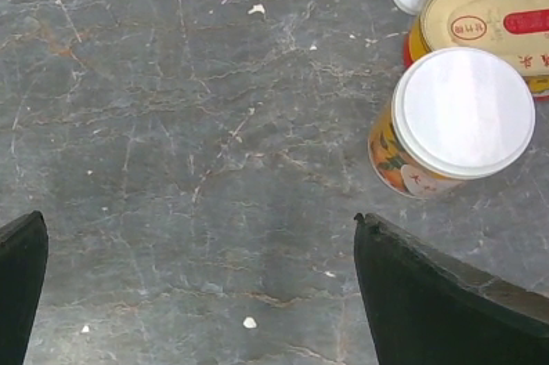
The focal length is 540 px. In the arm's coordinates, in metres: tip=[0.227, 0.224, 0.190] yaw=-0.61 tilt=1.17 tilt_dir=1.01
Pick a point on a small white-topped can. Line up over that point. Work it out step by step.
Small white-topped can: pixel (455, 125)
Spot straight below the gripper: (232, 282)
Gap right in the picture ≈ 0.112 m
Gap up in the picture ≈ 0.067 m
Picture right, in the arm's axes = (cos(yaw), sin(yaw)) = (cos(-0.61), sin(-0.61)) = (0.820, -0.573)
Picture up, in the arm's axes = (-sin(yaw), cos(yaw)) = (0.573, 0.820)
Move = gap right × picture right + gap up × picture up = 0.112 × (0.820, -0.573) + 0.067 × (0.573, 0.820) = (0.130, -0.009) m
Goal = tip + move = (0.227, 0.224) + (0.130, -0.009) = (0.357, 0.215) m
Distance to move = √(0.130² + (-0.009)²) = 0.130 m
Lined up before the move (within 0.02 m)? 0.130 ≥ 0.02, so no
